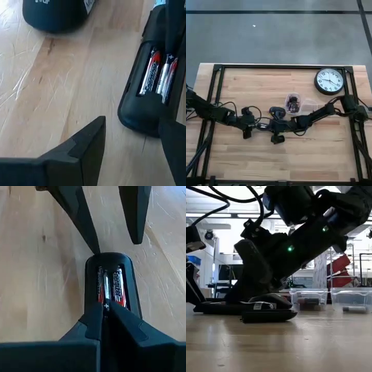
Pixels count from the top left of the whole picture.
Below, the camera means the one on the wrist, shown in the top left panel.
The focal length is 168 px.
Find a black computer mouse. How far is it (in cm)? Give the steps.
Position in the image: (56, 12)
Edge pixels: (23, 17), (87, 17)
Span in the image = 87 − 23 = 64 px
Actual span ≈ 5.7 cm
Depth = focal length × actual span / span in the image = 168 × 5.7 / 64 = 15.0 cm
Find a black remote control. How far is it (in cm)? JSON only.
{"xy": [154, 88], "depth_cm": 12.2}
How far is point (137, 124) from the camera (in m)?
0.117
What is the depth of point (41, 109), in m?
0.133
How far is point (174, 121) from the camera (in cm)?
9.6
